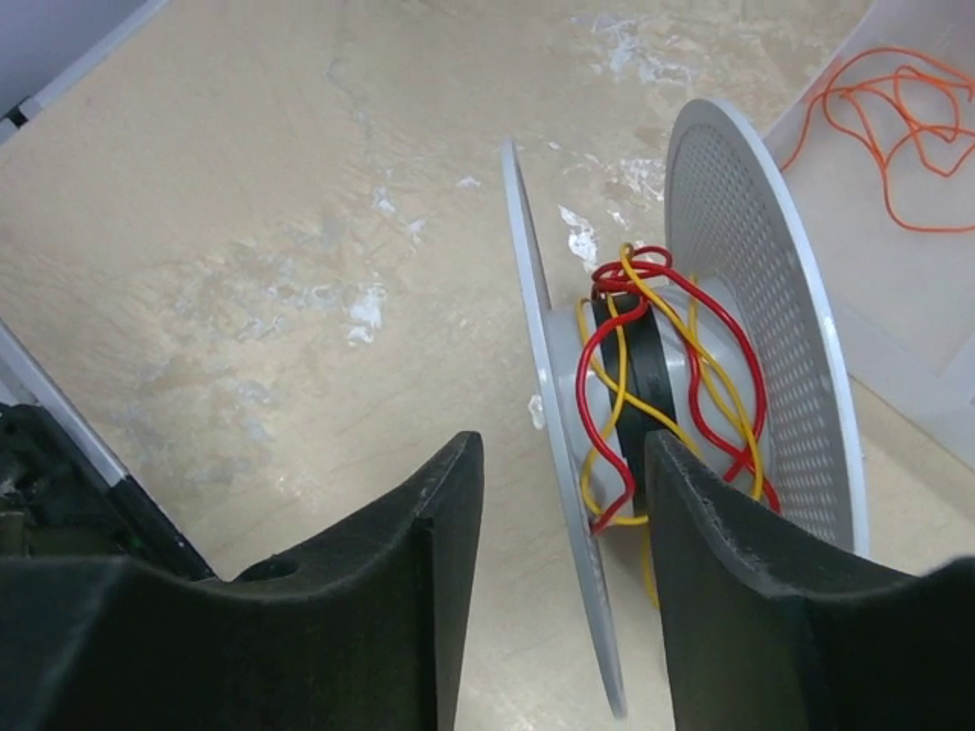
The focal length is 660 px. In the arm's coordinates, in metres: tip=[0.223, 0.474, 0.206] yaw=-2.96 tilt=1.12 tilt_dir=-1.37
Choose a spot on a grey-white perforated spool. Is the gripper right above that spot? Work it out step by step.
Grey-white perforated spool: at (735, 229)
Where the gripper would land: (570, 464)
Offset right in the picture: about 0.049 m
Offset up in the picture: about 0.068 m
Picture right, in the arm's axes = (cos(yaw), sin(yaw)) = (cos(-2.96), sin(-2.96)) = (-0.984, -0.181)
Picture up, in the arm's axes = (-sin(yaw), cos(yaw)) = (0.181, -0.984)
Move = offset right * picture right + offset up * picture up = 0.049 * (-0.984, -0.181) + 0.068 * (0.181, -0.984) = (-0.036, -0.076) m
Goal = tip + move = (0.223, 0.474) + (-0.036, -0.076) = (0.187, 0.398) m
Distance to move = sqrt((-0.036)^2 + (-0.076)^2) = 0.084 m
Lined up (within 0.02 m)? 0.084 >= 0.02, so no
